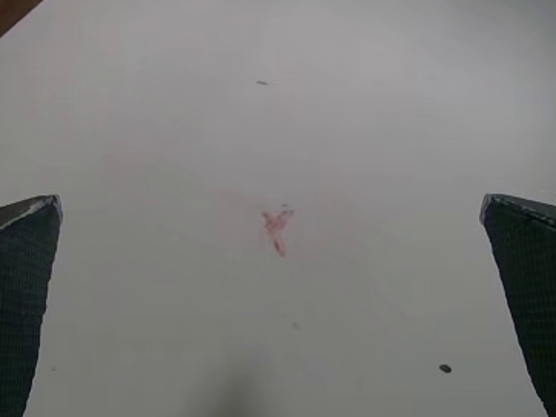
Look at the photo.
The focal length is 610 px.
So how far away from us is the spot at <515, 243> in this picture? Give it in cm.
Approx. 9.7 cm.

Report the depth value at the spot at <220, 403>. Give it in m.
Approx. 0.143 m.

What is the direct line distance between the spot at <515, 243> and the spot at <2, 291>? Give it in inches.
Approx. 2.9 in.

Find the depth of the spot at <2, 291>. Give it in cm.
Approx. 7.5 cm.

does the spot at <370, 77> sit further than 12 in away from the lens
No.

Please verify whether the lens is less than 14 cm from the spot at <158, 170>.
No.

